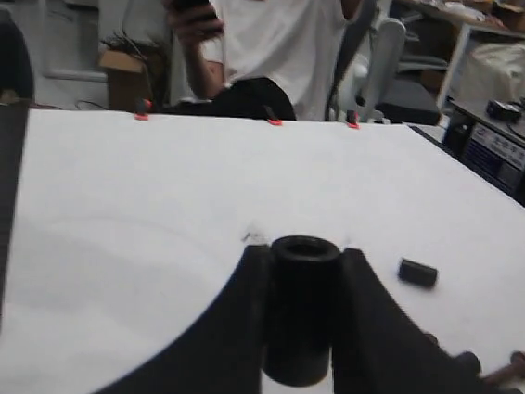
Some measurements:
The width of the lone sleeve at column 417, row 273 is 21 millimetres.
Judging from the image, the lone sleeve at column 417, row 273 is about 37 millimetres long.
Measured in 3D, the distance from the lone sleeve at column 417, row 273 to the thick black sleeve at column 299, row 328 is 335 millimetres.
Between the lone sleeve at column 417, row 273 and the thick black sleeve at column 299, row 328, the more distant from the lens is the lone sleeve.
